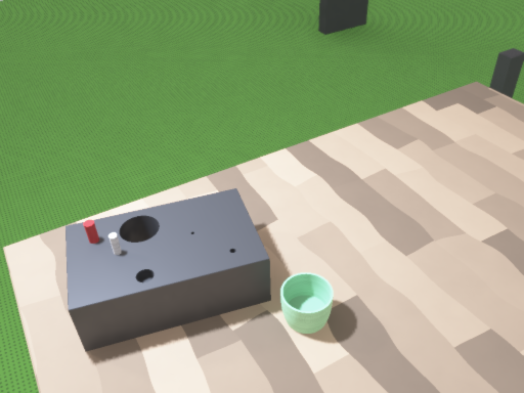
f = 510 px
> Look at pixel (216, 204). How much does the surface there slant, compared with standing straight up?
90 degrees
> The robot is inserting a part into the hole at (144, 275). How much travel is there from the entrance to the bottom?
13mm
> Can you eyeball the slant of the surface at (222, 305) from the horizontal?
90 degrees
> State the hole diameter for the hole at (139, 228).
46mm
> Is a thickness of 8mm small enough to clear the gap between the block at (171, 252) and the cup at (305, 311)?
yes
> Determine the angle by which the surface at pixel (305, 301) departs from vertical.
90 degrees
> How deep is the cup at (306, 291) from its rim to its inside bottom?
32mm
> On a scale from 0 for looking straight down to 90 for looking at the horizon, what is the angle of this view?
51 degrees
